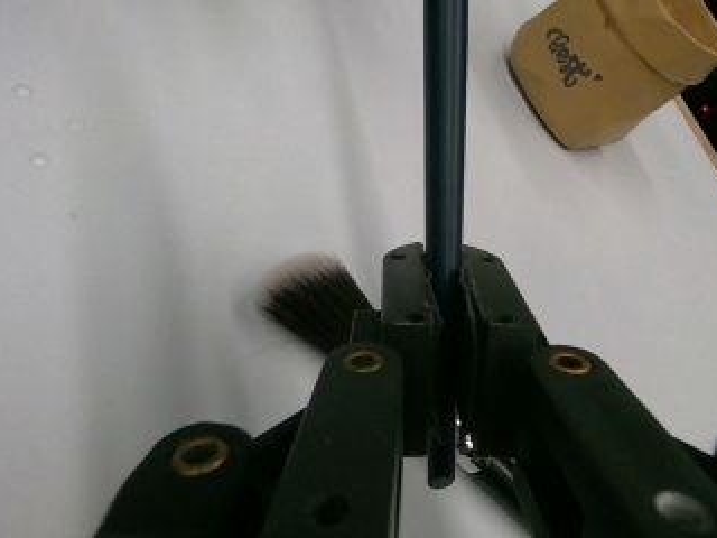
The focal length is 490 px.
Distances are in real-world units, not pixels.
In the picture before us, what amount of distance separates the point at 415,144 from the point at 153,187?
0.11 m

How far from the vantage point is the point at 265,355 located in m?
0.13

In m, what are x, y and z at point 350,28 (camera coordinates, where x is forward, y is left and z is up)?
(0.218, 0.003, 0.108)

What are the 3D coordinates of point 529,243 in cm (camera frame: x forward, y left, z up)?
(20.8, -7.5, 1.1)

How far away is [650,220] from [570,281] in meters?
0.10

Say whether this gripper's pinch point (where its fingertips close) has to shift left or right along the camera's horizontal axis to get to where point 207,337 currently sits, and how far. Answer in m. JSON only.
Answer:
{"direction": "left", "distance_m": 0.056}

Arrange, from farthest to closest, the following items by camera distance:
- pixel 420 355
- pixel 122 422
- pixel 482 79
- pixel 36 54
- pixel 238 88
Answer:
pixel 482 79
pixel 238 88
pixel 36 54
pixel 122 422
pixel 420 355

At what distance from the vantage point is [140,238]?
0.13 m

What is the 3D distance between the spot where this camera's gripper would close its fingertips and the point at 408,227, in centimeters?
7.2

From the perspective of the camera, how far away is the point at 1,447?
102 mm

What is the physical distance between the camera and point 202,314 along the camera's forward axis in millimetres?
131

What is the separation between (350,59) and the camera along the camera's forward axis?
208 millimetres

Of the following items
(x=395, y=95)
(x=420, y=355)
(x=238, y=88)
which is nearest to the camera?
(x=420, y=355)

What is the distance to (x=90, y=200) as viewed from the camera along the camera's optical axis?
0.13 m

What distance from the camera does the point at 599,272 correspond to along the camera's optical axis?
0.734 feet

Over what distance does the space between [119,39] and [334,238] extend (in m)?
0.09

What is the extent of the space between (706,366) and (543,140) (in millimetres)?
143

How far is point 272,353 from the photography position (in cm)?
13.4

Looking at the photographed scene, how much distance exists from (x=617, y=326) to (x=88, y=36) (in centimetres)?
22.9

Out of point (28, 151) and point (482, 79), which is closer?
point (28, 151)

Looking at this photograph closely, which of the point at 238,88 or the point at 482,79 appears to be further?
the point at 482,79

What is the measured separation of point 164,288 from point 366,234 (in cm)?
6.8

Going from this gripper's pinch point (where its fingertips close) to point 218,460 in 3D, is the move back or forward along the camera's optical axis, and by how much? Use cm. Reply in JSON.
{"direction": "back", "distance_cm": 5.4}

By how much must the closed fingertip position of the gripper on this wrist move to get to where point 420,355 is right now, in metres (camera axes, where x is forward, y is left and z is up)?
(-0.039, 0.008, -0.006)

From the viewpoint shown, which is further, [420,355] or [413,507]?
[413,507]

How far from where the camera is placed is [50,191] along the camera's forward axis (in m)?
0.13

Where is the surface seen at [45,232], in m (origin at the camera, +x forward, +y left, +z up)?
(0.124, 0.076, 0.009)
